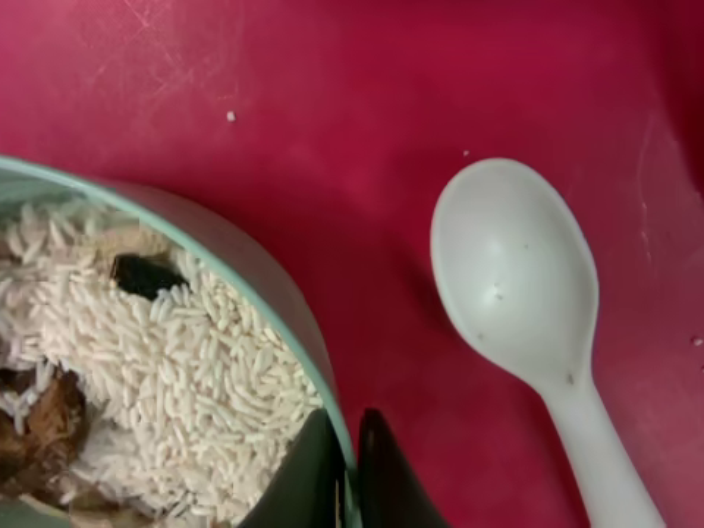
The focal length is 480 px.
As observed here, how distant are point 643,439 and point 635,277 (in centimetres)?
4.9

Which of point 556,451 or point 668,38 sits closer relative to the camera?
point 668,38

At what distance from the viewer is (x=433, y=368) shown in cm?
12.5

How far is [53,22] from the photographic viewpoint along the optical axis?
0.101 meters

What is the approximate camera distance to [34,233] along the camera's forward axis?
104 mm

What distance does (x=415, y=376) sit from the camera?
0.413 ft

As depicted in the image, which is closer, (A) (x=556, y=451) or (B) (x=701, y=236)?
(B) (x=701, y=236)

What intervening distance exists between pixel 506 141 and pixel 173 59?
0.075 m

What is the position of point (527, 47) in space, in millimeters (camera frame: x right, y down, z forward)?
(37, -45, 99)

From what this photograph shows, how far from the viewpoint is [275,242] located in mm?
115

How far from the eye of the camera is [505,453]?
0.133 meters

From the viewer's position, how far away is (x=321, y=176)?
0.359ft

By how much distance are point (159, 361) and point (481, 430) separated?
8.6 cm

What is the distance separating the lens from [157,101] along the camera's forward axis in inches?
4.16

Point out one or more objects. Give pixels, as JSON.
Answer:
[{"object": "pale green bowl", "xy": [255, 272]}]

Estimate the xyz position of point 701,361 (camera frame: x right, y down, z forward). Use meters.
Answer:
(0.091, 0.025, 0.122)

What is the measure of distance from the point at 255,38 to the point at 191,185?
0.036 m
